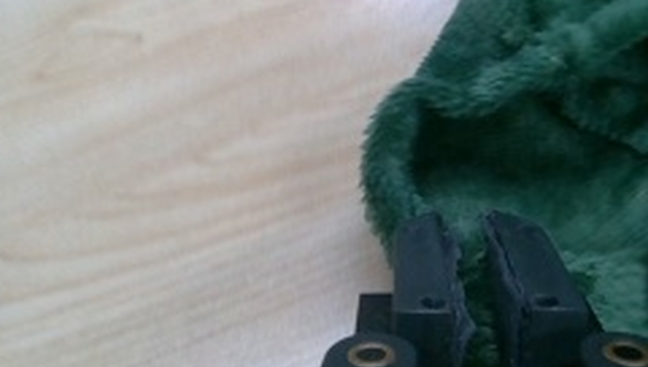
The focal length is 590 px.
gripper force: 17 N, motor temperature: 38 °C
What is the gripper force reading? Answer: 17 N
Depth check: which is nearer the camera, the spot at x=560, y=241 or the spot at x=168, y=17? Answer: The nearer one is the spot at x=560, y=241.
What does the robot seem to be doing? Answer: Possibly grasping or moving a fabric item.
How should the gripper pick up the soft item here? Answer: Pinch a raised fold gently.
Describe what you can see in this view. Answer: A fuzzy green cloth lies bunched up on the right side of a pale wood-grain surface. The two black jaws of a gripper reach in from the bottom edge, over the cloth. The left side of the surface is bare.
What's the range from the camera to the spot at x=211, y=190? Answer: Maybe 15.9 cm.
